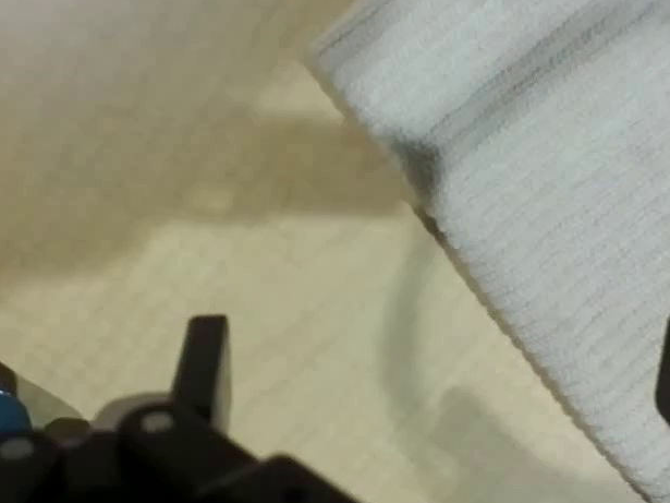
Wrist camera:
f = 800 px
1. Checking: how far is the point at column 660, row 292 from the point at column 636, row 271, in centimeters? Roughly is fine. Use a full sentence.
The point at column 636, row 271 lies at a distance from the point at column 660, row 292 of about 1 cm.
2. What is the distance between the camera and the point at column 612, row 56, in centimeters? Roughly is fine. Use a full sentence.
Looking through the camera, the point at column 612, row 56 is about 25 cm away.
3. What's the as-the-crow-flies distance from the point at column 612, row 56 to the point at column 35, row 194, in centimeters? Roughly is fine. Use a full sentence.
The distance from the point at column 612, row 56 to the point at column 35, row 194 is 19 cm.
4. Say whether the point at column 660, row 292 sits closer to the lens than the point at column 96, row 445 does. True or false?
false
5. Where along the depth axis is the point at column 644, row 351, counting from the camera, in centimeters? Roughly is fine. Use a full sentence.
From where the picture was taken, the point at column 644, row 351 is about 26 cm away.
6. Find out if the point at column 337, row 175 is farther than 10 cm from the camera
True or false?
true
